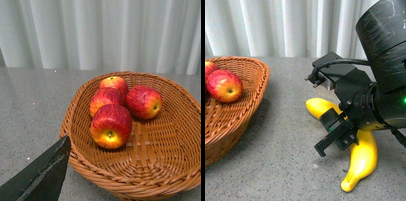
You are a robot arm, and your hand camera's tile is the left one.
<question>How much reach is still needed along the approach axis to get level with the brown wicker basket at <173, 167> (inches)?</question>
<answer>3.5</answer>
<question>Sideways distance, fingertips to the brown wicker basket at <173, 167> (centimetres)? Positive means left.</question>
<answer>-6.7</answer>
